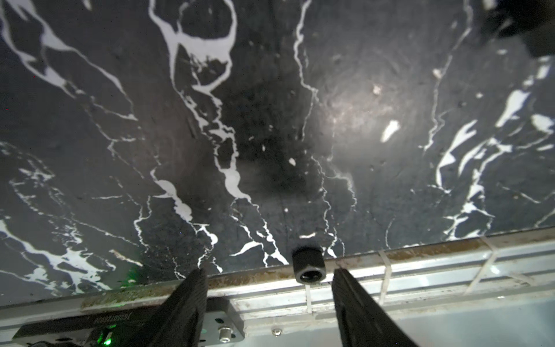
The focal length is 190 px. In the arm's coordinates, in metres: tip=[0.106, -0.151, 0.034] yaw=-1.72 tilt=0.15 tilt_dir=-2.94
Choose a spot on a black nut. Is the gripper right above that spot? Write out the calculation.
Black nut: pixel (309, 266)
Going straight down, the gripper lands at: (269, 231)
Error right in the image ≈ 0.024 m
Error up in the image ≈ -0.021 m
Image right, in the arm's axes = (cos(yaw), sin(yaw)) = (cos(-1.72), sin(-1.72)) = (-0.149, -0.989)
Image up, in the arm's axes = (-sin(yaw), cos(yaw)) = (0.989, -0.149)
Move = error right · image right + error up · image up = 0.024 · (-0.149, -0.989) + (-0.021) · (0.989, -0.149) = (-0.024, -0.021) m
Goal = tip + move = (0.106, -0.151) + (-0.024, -0.021) = (0.082, -0.172) m
Length of the move = √((-0.024)² + (-0.021)²) = 0.032 m
Lined up (within 0.02 m)? 0.032 ≥ 0.02, so no
